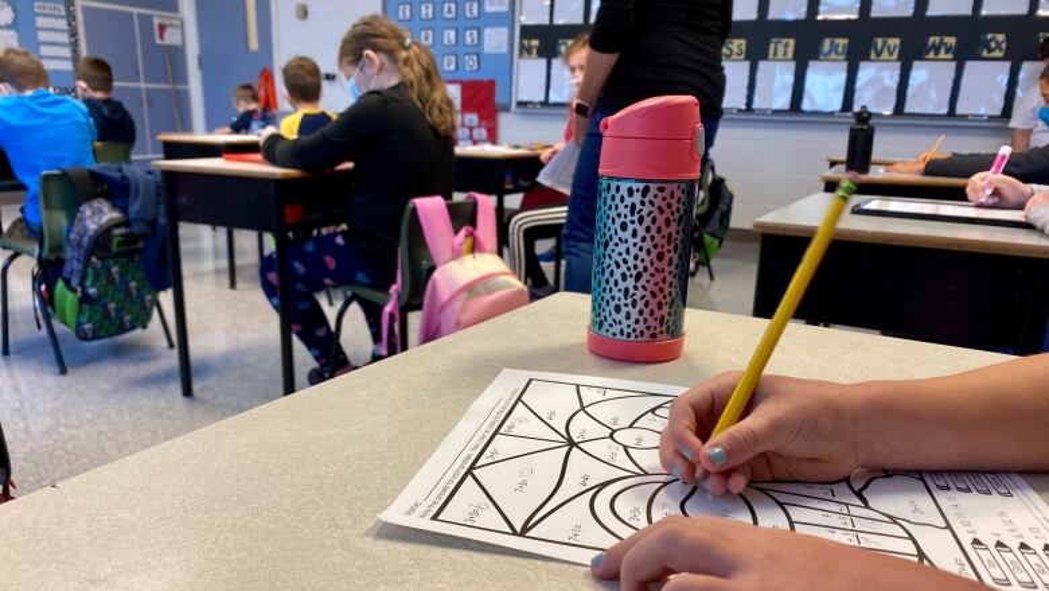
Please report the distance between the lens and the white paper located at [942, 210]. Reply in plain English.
It's 5.1 feet away.
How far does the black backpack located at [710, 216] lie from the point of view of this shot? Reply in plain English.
10.9 feet, roughly.
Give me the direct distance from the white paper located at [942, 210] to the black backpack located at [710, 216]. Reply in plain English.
That's roughly 5.8 feet.
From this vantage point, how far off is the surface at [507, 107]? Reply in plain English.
The camera is 15.5 feet from the surface at [507, 107].
